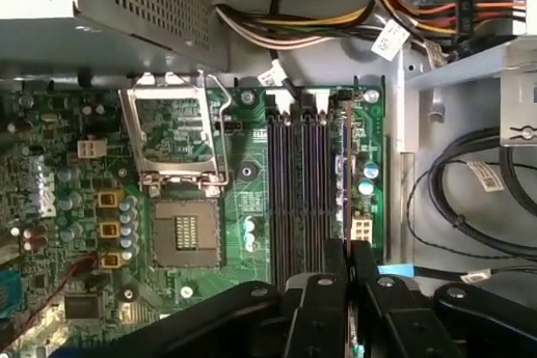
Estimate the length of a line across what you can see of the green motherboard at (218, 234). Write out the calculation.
Actual size ≈ 22.8 cm
Opposite edges: (2, 237), (384, 232)
Size in pixels = √((384 - 2)² + (237 - 232)²) = 382 px
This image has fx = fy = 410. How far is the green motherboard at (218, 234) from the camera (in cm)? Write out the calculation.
Distance from the camera = focal length · actual size / size in pixels = 410 · 22.8 / 382 = 24.5 cm
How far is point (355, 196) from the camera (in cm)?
23.8
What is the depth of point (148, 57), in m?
0.17
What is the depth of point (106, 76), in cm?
24.8
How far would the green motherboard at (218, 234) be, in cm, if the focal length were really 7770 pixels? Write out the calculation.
Distance from the camera = focal length · actual size / size in pixels = 7770 · 22.8 / 382 = 463.8 cm
